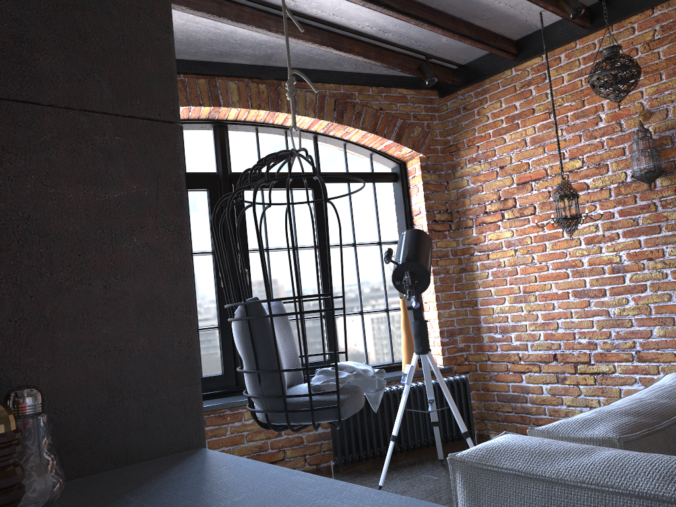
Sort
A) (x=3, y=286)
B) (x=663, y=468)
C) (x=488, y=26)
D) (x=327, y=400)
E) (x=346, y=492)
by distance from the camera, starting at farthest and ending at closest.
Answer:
(x=488, y=26), (x=327, y=400), (x=663, y=468), (x=3, y=286), (x=346, y=492)

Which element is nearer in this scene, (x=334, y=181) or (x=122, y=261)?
(x=122, y=261)

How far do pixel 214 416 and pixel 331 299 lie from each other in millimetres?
1831

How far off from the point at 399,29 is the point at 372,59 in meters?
0.26

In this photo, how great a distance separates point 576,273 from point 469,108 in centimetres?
147

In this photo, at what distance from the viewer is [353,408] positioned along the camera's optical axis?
7.53ft

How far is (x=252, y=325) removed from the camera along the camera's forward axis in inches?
89.9

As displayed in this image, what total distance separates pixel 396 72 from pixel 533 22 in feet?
3.36

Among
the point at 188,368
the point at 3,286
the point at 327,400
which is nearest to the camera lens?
the point at 3,286

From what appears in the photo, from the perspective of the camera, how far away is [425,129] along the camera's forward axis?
4.51 meters

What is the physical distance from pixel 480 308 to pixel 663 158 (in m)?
1.58

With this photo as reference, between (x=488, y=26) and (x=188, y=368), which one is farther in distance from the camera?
(x=488, y=26)

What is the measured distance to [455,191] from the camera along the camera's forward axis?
4487 millimetres

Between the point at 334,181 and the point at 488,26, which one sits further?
the point at 334,181

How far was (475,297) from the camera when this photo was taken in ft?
14.3

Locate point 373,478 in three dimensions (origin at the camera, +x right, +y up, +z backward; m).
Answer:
(0.22, -1.32, -3.50)

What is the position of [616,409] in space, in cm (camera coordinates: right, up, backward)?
(79, -43, -167)

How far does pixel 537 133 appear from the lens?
13.0 feet

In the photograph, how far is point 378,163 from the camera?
4.83m

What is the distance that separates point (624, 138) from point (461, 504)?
9.48 feet

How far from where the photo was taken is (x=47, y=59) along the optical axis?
807mm

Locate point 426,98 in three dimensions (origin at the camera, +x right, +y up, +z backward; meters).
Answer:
(0.69, 1.23, -4.54)

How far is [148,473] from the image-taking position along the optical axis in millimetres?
750
